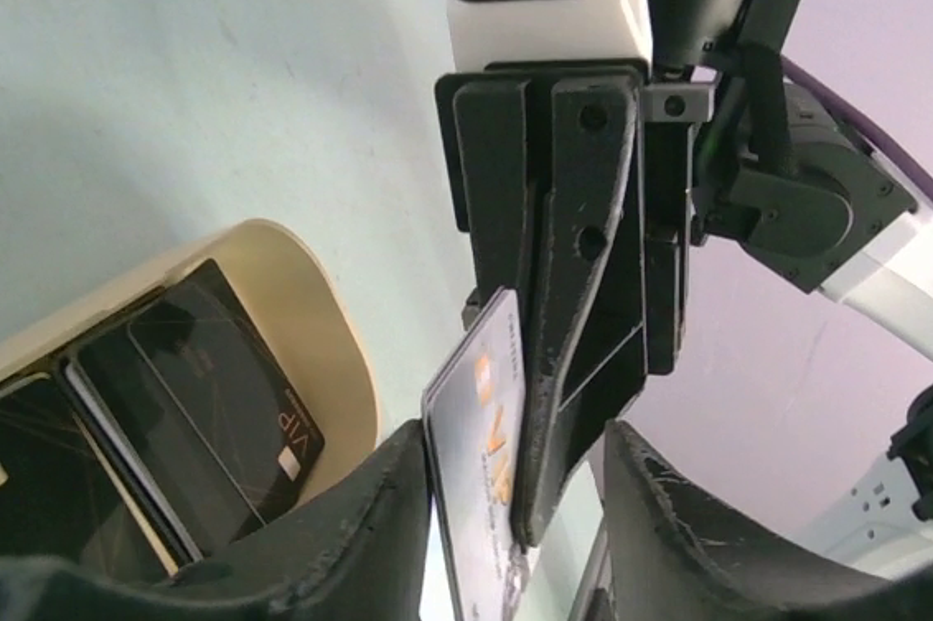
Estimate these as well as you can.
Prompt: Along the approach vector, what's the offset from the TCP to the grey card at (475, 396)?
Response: ~0.8cm

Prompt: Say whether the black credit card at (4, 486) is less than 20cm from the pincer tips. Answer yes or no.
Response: Yes

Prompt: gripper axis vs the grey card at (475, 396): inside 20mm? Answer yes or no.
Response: Yes

